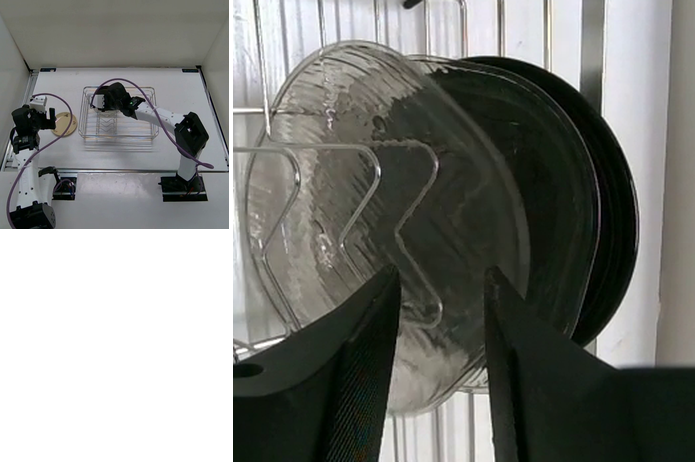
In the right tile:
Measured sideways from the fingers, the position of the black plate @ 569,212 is 5 cm to the right.
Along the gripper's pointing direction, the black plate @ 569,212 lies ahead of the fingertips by 5 cm.
